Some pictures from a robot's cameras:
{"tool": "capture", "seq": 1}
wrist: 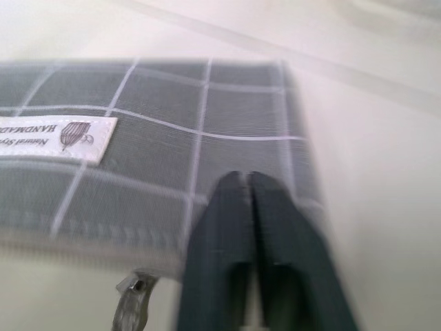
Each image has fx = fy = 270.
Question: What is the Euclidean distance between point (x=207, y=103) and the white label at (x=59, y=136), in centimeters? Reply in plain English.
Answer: Straight line: 6.5 cm.

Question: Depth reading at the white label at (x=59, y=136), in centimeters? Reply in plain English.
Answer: Its depth is about 10.7 cm.

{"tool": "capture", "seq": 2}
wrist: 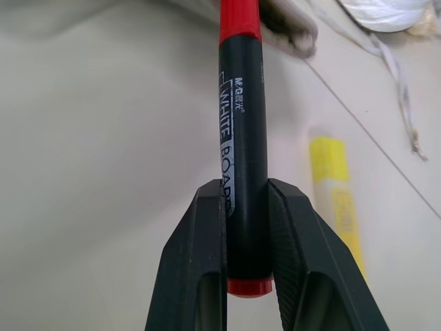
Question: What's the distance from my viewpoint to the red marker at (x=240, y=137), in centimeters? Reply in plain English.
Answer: 9.3 cm, roughly.

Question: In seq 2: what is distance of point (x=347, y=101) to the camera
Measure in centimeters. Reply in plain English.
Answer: I'd estimate 25.0 cm.

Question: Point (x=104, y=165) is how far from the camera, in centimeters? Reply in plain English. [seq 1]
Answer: It's roughly 9.8 cm from the lens.

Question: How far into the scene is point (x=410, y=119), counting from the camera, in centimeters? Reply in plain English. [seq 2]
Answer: Roughly 27.8 cm from the viewpoint.

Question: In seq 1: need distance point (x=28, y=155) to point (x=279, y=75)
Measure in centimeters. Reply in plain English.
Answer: It comes to 12.5 cm.

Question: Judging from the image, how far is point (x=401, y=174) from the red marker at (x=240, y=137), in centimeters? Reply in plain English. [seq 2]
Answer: Estimated: 20.9 cm.

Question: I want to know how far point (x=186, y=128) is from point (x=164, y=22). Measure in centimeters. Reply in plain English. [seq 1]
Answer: Roughly 15.5 cm.

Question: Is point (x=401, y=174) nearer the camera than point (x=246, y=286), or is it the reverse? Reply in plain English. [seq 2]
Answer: Pretty sure it's point (x=246, y=286).

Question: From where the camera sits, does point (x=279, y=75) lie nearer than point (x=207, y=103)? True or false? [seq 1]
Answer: False.

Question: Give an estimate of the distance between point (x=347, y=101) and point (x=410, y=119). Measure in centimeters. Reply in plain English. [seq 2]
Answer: Close to 8.6 cm.

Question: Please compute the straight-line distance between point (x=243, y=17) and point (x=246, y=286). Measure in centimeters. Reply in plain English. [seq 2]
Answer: Somewhere around 9.7 cm.

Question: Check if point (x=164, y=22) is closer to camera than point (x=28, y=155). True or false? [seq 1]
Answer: False.

